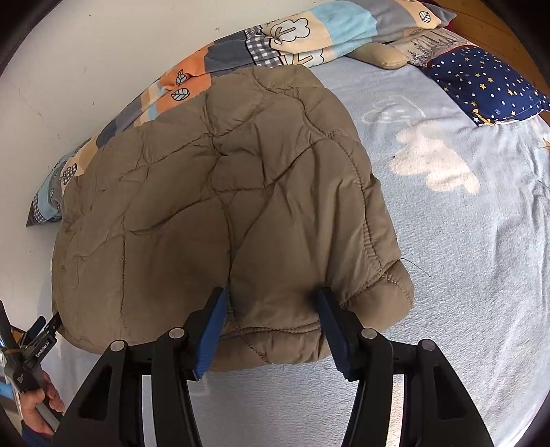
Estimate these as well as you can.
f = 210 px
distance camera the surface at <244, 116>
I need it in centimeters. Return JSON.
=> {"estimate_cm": 17.9}
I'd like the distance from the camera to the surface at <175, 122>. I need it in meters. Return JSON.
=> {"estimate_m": 0.203}
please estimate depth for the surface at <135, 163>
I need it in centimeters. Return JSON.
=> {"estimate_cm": 20.5}
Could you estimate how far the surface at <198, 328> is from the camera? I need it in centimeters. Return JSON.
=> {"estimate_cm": 7.7}
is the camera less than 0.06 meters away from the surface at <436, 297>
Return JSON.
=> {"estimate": false}
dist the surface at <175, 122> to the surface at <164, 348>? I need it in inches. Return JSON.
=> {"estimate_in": 9.3}
